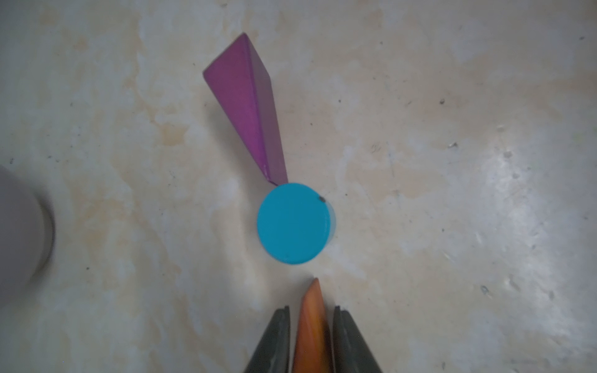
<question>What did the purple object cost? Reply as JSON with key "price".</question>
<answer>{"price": "can't tell from the photo"}</answer>
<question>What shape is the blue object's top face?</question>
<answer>A circle</answer>
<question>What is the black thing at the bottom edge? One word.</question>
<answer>Gripper</answer>
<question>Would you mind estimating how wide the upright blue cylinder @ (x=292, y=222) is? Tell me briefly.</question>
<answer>Side to side, the width of the upright blue cylinder @ (x=292, y=222) is about 2.9 cm.</answer>
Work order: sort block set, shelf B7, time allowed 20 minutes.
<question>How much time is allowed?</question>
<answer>20 minutes</answer>
